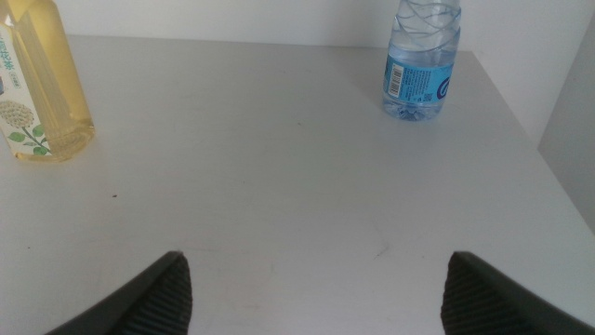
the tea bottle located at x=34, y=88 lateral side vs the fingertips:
Left.
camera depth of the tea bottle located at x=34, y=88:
0.338m.
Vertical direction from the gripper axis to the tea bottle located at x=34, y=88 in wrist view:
Up.
